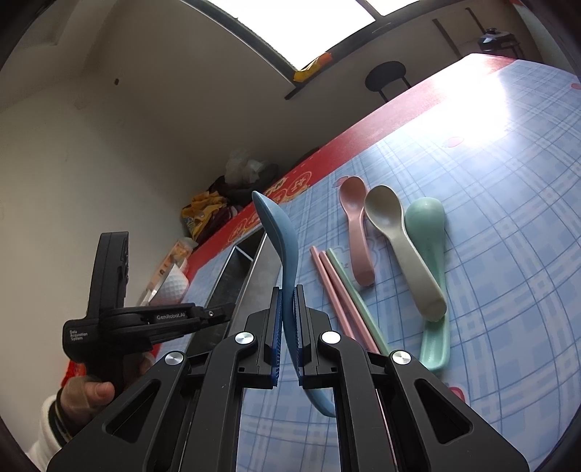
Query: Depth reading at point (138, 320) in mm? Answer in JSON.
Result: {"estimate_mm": 129}
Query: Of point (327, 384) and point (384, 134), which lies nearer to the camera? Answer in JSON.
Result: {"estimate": "point (327, 384)"}
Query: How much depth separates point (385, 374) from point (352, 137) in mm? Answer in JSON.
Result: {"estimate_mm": 369}
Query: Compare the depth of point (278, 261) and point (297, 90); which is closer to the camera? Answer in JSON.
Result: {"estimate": "point (278, 261)"}
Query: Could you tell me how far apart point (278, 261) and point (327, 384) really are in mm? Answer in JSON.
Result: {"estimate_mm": 225}
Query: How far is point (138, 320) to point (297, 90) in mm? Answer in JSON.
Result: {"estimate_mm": 1254}
